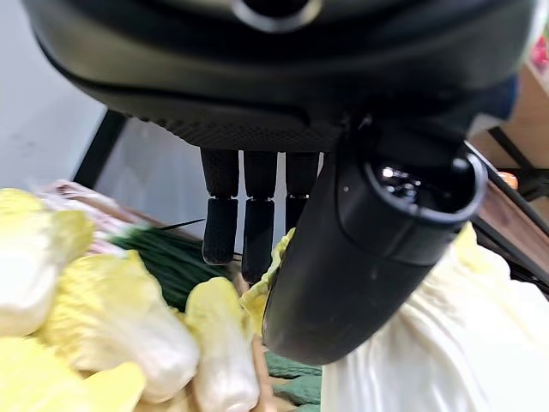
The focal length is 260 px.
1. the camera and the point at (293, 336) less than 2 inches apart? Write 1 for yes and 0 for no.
0
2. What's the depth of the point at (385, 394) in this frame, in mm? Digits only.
80
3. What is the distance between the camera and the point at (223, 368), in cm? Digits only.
29.4
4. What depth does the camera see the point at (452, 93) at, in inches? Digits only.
1.9
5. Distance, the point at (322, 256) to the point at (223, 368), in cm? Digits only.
29.3
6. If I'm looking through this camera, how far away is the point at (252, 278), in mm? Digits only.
142
